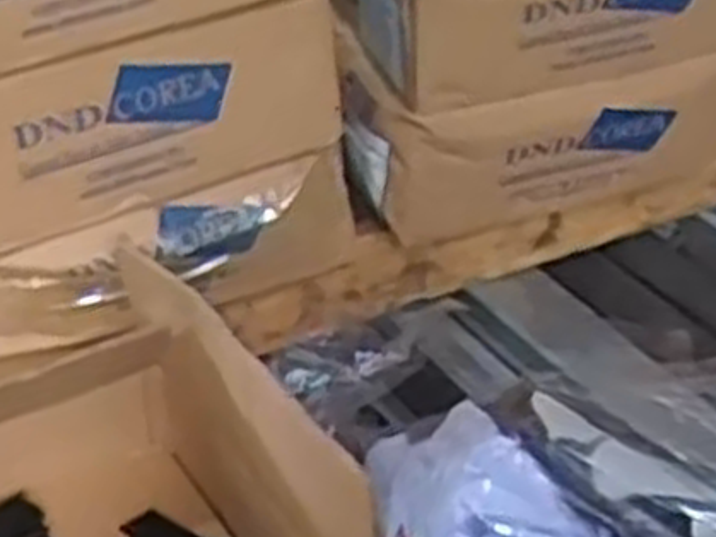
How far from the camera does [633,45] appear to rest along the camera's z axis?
104.5cm

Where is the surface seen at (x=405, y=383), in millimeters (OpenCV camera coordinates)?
(39, 94, 1103)

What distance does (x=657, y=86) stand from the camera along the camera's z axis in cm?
109.7

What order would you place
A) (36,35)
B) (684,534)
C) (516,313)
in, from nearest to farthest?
1. (36,35)
2. (684,534)
3. (516,313)

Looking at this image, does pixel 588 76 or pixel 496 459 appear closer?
pixel 496 459

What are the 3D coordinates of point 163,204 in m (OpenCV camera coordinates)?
(-0.136, -0.045, 0.933)

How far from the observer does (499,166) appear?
1.056 metres

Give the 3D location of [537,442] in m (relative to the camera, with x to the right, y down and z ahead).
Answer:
(0.123, 0.120, 0.938)

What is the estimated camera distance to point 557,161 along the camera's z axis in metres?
1.072

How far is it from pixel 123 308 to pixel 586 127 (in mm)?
387

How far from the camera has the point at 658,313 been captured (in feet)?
3.881

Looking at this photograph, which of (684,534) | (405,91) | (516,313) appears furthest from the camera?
(516,313)

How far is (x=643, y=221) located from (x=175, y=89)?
1.728 feet

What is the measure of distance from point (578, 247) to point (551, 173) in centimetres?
16.5

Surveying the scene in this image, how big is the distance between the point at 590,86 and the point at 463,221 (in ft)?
0.510

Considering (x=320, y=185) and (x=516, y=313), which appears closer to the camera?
(x=320, y=185)

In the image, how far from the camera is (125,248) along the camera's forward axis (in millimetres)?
922

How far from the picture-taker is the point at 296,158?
96.4cm

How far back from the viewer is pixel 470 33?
963 millimetres

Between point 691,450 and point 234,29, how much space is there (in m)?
0.432

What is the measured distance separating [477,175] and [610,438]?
0.767 feet

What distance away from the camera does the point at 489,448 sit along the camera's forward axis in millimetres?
940

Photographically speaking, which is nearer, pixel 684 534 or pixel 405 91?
pixel 684 534
